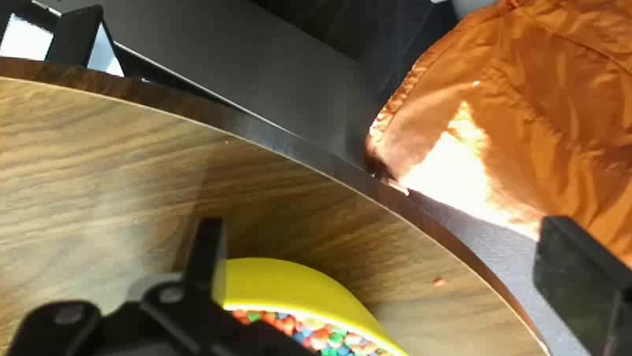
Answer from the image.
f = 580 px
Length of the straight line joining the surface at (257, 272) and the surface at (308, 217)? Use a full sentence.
In the real scene, the surface at (257, 272) and the surface at (308, 217) are separated by 3.4 cm, point to point.
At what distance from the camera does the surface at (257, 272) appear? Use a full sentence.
The surface at (257, 272) has a depth from the camera of 25.2 cm.
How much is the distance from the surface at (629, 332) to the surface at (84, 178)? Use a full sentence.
Measured in 3D, the distance from the surface at (629, 332) to the surface at (84, 178) is 22.0 cm.
